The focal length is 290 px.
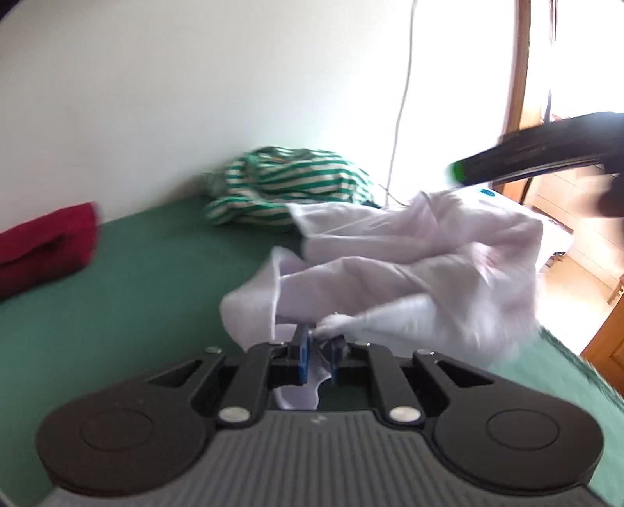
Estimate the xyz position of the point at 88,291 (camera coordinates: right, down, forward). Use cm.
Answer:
(-32.4, 4.0, 31.0)

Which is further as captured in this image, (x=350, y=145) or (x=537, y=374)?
(x=350, y=145)

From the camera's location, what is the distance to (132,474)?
0.04m

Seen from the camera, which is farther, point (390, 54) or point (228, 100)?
point (390, 54)

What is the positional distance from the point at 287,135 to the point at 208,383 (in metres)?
0.59

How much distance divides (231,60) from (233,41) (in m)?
0.04

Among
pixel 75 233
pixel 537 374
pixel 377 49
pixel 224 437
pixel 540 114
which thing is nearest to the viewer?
pixel 224 437

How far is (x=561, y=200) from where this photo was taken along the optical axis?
172.0 cm

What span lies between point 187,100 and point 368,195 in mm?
389

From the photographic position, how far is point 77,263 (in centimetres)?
32.5

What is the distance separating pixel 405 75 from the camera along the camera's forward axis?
627 millimetres

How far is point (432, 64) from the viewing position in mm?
643

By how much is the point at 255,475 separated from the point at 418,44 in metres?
0.88

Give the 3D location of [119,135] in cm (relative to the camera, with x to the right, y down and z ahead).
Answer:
(-36.1, -23.1, 39.4)

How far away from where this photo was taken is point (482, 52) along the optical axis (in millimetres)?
698

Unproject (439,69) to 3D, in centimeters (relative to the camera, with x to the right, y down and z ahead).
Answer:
(35.8, -57.5, 66.6)

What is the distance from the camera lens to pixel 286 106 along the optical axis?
1.758 ft

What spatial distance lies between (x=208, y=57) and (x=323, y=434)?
1.888ft

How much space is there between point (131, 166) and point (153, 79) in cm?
16.9

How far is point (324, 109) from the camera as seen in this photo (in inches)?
22.87

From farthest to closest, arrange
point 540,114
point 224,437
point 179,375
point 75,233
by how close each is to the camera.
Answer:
1. point 540,114
2. point 75,233
3. point 179,375
4. point 224,437

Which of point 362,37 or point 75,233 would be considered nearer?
point 75,233

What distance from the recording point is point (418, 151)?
0.80 meters
